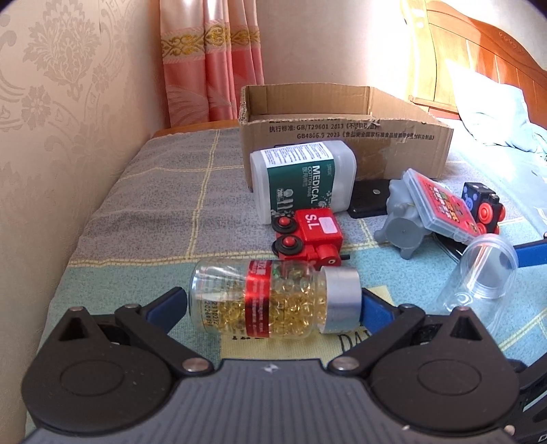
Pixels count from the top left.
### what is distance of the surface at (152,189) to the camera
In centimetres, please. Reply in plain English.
About 26.2 cm from the camera.

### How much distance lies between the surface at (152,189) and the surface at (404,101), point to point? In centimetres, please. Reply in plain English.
I'd say 37.7 cm.

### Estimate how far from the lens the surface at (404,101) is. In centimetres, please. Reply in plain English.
The surface at (404,101) sits about 31.9 cm away.

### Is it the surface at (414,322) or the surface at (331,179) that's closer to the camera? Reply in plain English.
The surface at (414,322) is closer.

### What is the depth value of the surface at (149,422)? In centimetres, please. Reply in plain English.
It's about 3.6 cm away.

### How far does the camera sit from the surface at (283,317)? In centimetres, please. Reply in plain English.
Estimated at 12.4 cm.

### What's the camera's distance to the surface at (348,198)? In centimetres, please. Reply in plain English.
Maybe 21.9 cm.

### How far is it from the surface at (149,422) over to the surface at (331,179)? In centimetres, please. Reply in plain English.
Roughly 19.7 cm.

